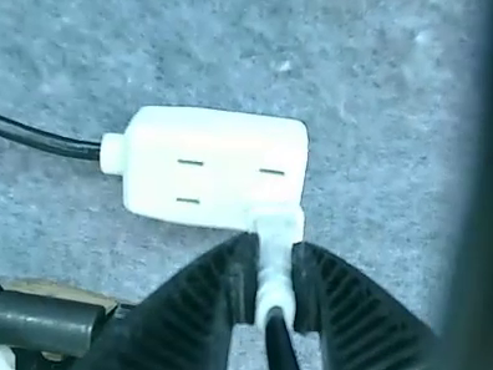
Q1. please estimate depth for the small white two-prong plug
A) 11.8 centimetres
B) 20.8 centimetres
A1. A

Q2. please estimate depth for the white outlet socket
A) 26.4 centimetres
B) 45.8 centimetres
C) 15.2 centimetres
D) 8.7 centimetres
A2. C

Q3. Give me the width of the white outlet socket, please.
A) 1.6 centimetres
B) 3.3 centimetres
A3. B

